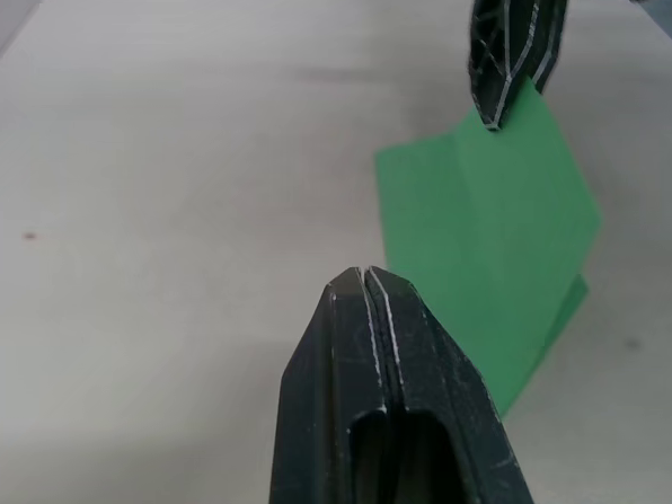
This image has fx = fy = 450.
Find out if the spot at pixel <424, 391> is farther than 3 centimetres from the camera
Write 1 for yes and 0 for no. 1
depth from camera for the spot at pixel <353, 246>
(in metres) ~0.177 metres
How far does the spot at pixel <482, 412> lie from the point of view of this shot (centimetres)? ~6.1 centimetres
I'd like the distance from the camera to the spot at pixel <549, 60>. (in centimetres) ~16.5 centimetres
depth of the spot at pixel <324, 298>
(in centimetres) ~8.0 centimetres
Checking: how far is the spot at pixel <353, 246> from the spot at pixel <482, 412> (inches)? ~4.7 inches
